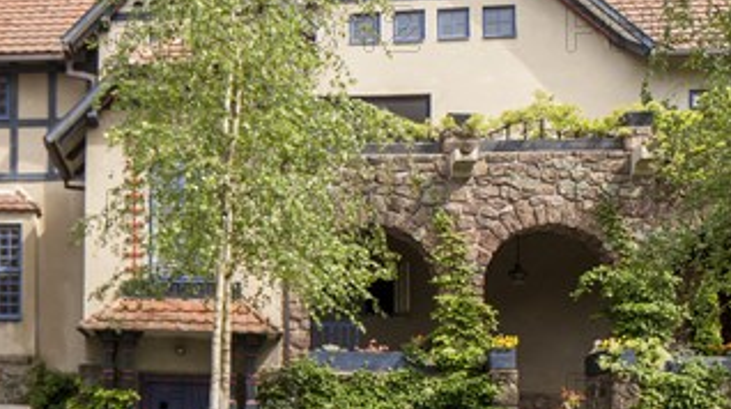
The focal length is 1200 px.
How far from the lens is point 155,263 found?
17995 mm

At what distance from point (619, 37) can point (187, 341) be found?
28.1 ft

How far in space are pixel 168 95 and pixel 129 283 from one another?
102 inches

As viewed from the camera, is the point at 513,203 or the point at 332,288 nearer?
the point at 332,288

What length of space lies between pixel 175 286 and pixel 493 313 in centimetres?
480

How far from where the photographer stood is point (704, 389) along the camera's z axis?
54.9 ft

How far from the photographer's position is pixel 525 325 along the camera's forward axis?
20652mm

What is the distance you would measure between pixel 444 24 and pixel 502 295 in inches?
187

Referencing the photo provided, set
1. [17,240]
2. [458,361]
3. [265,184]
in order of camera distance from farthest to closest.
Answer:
[17,240] > [458,361] > [265,184]

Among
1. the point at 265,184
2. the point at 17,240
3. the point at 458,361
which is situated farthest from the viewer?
the point at 17,240

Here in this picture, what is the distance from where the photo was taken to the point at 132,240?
17658mm

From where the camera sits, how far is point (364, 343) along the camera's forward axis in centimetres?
2007

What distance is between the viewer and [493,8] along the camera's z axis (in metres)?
20.2

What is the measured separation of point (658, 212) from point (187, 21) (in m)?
7.59

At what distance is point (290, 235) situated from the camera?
14808 millimetres

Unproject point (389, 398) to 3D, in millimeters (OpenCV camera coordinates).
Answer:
(342, 2775, 17129)

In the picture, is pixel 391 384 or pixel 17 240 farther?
pixel 17 240

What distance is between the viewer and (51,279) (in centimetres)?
2074

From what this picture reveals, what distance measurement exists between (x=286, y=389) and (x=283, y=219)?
3.68 meters

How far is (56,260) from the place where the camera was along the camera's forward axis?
2079 centimetres

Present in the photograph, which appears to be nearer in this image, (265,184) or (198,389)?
(265,184)

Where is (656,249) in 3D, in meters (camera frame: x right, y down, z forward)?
(4.12, 0.64, 17.11)

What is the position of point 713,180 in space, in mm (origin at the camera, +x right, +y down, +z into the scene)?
(4285, -297, 14880)
